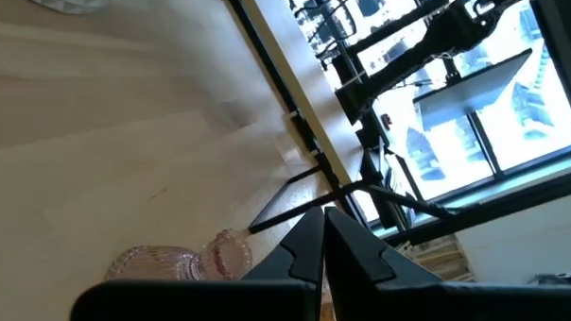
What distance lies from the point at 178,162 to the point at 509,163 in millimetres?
3335

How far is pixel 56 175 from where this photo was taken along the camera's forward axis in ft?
0.720

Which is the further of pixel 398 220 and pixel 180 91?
pixel 398 220

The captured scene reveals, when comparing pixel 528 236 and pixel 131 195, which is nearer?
pixel 131 195

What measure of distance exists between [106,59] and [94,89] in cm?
4.6

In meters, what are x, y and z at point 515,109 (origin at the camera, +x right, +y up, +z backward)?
(2.090, 0.468, -2.709)

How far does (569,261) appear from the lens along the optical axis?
2.285 m

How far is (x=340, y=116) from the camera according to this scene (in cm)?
45.0

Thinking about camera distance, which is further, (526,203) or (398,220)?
(398,220)

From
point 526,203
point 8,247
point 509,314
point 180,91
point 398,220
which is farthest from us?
point 398,220

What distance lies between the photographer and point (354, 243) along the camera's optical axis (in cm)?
7.4

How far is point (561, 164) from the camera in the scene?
2614 mm

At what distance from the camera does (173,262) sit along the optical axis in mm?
220

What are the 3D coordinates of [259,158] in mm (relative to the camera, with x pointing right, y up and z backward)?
(-42, 4, -503)

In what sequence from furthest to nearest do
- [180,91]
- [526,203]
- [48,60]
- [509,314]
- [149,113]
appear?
[526,203] → [180,91] → [149,113] → [48,60] → [509,314]

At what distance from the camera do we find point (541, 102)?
2.635 metres

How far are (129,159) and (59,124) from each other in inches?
2.37

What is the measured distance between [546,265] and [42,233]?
126.41 inches

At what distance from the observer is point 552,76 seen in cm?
256.6

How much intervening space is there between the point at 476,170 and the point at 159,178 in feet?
10.693

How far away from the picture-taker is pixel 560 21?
7.907 ft

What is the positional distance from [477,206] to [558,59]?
2.735 meters

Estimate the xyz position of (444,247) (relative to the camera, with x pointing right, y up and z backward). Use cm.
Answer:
(144.0, -79.2, -270.1)
